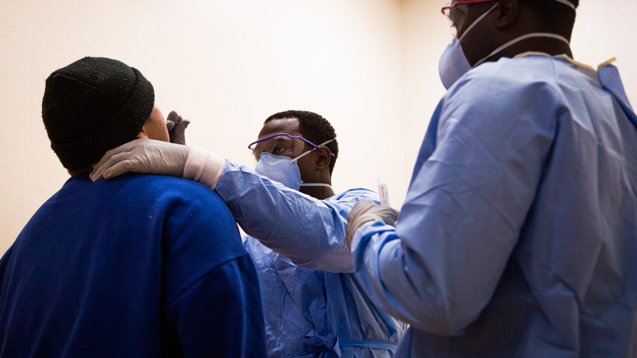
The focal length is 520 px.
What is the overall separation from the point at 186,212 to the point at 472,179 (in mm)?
539

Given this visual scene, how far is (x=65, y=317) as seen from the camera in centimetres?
97

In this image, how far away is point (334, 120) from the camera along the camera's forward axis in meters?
3.50

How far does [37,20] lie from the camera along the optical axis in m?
2.15

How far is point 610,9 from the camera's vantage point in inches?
131

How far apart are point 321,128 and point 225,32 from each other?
112 cm

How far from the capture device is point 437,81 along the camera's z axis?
158 inches

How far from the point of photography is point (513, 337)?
0.77 m

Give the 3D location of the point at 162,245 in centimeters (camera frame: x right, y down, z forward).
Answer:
(-29, 12, 98)

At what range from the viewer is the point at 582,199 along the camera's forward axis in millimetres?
735

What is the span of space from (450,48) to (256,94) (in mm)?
2012

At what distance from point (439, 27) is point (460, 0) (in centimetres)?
318

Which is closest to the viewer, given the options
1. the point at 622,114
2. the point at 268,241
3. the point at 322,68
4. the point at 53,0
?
the point at 622,114

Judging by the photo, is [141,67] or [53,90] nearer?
[53,90]

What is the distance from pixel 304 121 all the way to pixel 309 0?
1.70m

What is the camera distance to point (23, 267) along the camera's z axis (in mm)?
1102

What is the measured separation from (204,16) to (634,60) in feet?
8.40

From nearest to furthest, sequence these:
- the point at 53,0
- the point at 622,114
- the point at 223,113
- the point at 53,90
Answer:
the point at 622,114 < the point at 53,90 < the point at 53,0 < the point at 223,113

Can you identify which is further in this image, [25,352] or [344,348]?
[344,348]

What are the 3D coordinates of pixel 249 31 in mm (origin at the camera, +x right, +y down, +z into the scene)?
(-395, -844, 3000)

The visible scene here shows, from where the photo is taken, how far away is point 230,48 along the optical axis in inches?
113

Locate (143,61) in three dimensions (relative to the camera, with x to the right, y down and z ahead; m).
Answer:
(-0.82, -0.55, 2.46)

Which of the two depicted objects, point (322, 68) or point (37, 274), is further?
point (322, 68)
